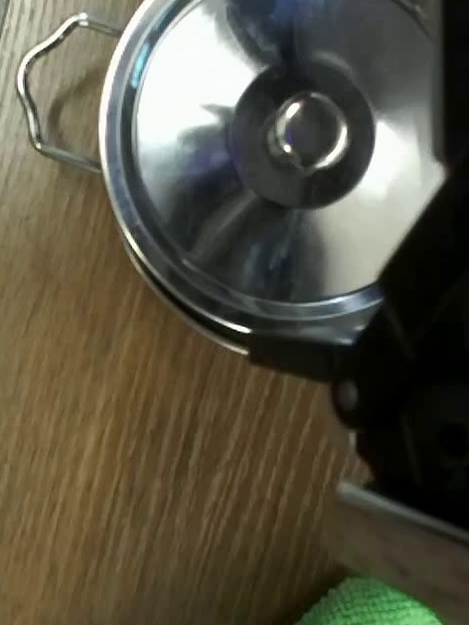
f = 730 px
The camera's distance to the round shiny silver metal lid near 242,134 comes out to 180 mm.
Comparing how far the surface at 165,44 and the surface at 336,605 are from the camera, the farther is the surface at 336,605.
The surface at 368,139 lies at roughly 185 mm from the camera.
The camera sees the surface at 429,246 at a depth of 90 mm.
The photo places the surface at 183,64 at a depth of 174 mm.
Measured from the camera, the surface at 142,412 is 213 mm away.
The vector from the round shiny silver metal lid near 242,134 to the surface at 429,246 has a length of 100 mm.
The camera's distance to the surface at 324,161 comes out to 185 mm.
